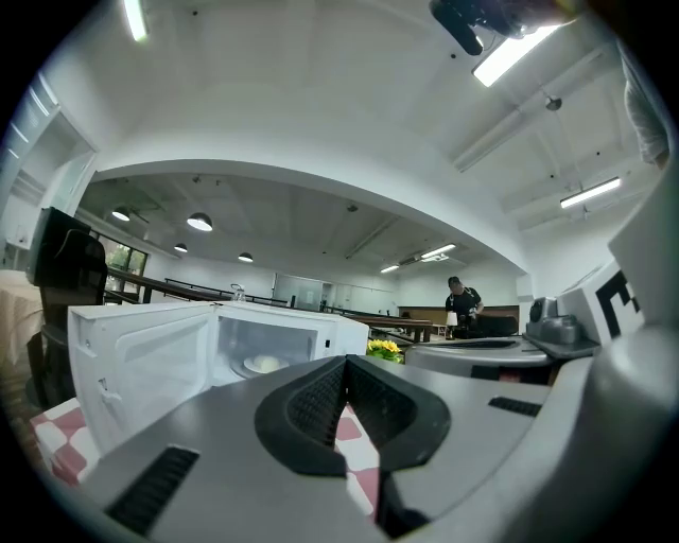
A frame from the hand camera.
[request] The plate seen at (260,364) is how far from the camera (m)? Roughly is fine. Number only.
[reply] 0.44
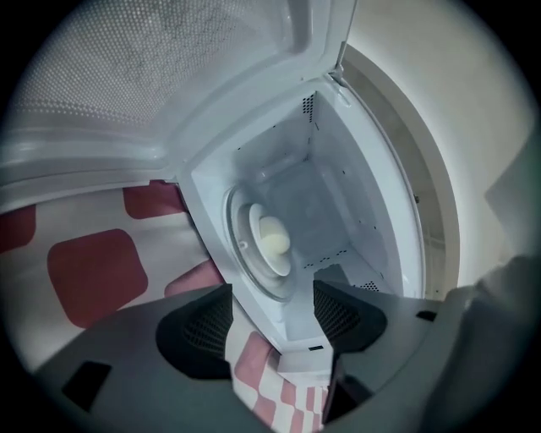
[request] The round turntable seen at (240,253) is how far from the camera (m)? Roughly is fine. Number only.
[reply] 0.16
